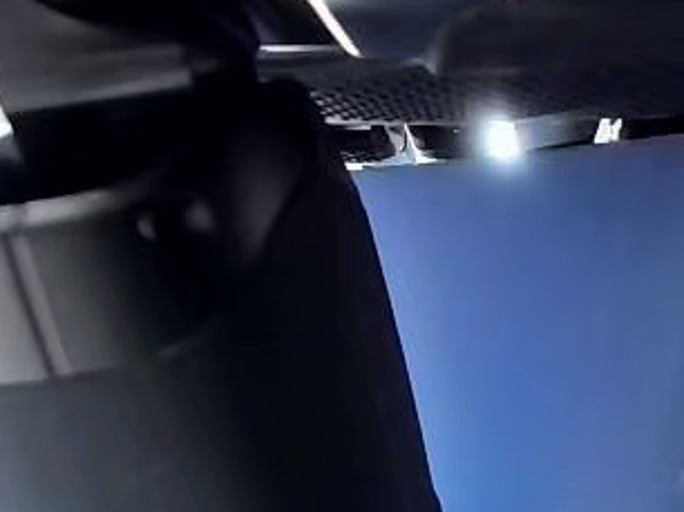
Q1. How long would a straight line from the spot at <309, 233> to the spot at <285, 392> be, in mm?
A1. 14 millimeters

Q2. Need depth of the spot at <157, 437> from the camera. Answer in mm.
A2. 56 millimeters

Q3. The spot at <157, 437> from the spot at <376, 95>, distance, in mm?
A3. 36 millimeters

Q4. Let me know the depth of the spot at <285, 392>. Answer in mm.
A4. 59 millimeters

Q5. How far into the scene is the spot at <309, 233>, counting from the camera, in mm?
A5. 62 millimeters

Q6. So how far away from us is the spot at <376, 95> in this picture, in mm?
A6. 66 millimeters

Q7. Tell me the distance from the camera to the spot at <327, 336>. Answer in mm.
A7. 62 millimeters

